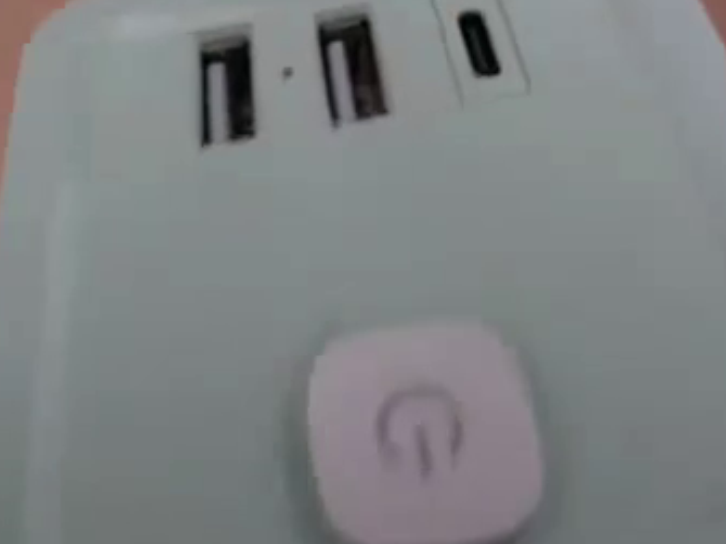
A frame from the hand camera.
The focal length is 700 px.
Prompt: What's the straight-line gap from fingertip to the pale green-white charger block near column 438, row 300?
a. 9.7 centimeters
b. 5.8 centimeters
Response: b

